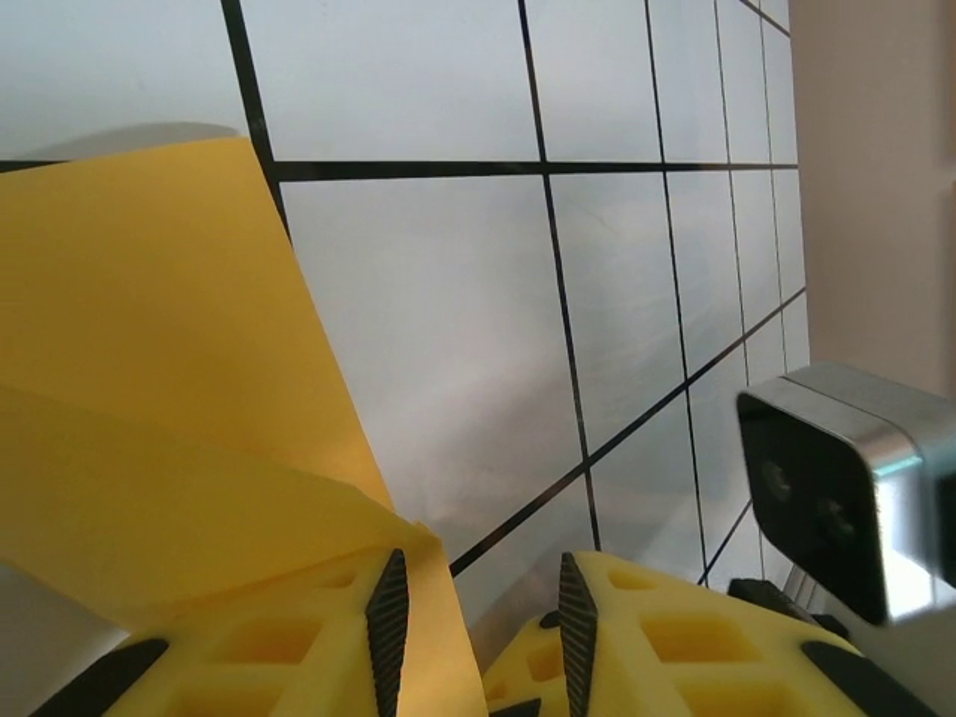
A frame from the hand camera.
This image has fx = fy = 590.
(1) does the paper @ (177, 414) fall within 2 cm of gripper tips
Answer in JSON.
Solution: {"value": false}
